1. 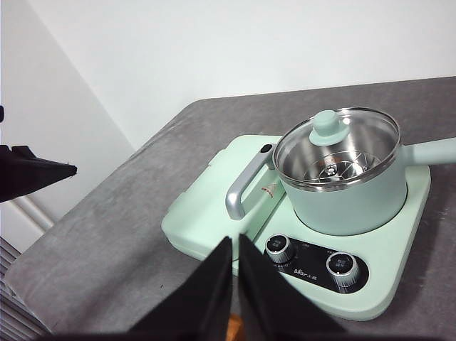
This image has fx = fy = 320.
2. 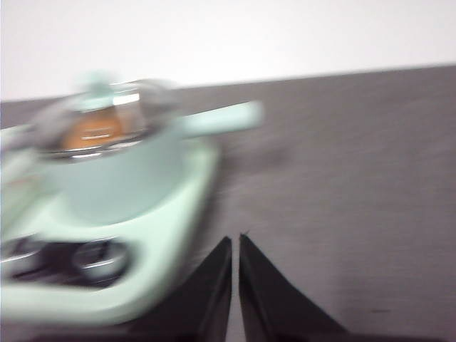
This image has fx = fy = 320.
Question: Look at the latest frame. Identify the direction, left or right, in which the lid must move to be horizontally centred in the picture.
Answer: right

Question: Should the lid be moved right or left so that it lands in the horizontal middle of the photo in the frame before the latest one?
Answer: left

